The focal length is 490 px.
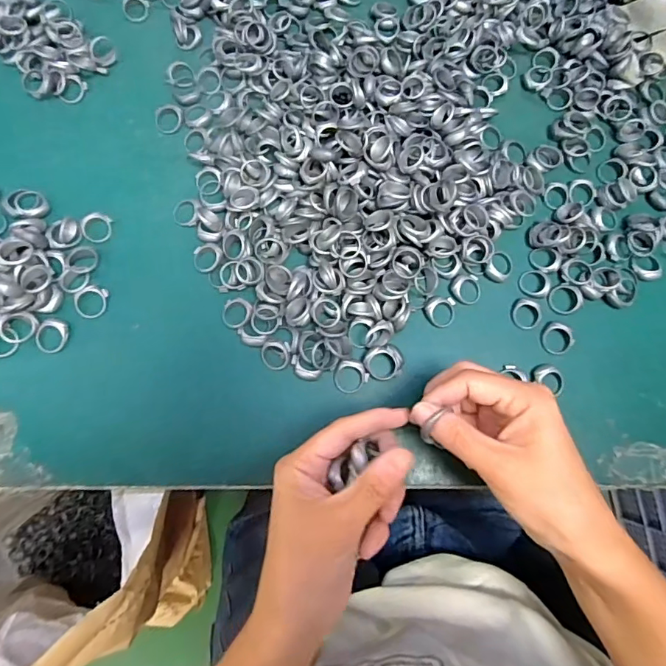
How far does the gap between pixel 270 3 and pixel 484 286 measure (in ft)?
1.032

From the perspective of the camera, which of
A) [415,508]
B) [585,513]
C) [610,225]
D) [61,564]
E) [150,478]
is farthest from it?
[61,564]

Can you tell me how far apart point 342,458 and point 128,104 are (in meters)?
0.332

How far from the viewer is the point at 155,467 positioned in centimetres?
35.2

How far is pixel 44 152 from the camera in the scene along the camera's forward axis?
1.255ft

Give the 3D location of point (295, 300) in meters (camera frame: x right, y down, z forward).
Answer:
(-0.027, -0.026, 0.358)

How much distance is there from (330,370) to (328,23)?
0.306m

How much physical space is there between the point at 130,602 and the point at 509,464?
28.2 centimetres

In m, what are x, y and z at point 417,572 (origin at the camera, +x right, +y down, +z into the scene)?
(0.070, 0.191, 0.437)

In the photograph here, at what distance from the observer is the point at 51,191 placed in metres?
0.375

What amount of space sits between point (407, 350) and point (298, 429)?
95mm

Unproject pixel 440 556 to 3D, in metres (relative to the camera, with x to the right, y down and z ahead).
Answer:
(0.093, 0.188, 0.458)

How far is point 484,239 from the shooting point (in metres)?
0.366

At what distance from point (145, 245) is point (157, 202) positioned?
0.120ft

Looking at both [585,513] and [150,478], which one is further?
[150,478]

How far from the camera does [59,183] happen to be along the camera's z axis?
37.7 centimetres

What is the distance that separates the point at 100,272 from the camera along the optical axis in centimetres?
36.6

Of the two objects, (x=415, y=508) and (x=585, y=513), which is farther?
(x=415, y=508)

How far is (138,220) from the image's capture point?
0.377 meters

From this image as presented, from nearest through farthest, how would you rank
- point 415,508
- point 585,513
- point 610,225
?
point 585,513, point 610,225, point 415,508

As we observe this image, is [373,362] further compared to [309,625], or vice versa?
[373,362]

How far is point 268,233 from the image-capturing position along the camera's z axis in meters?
0.360

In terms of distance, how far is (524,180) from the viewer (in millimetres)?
379
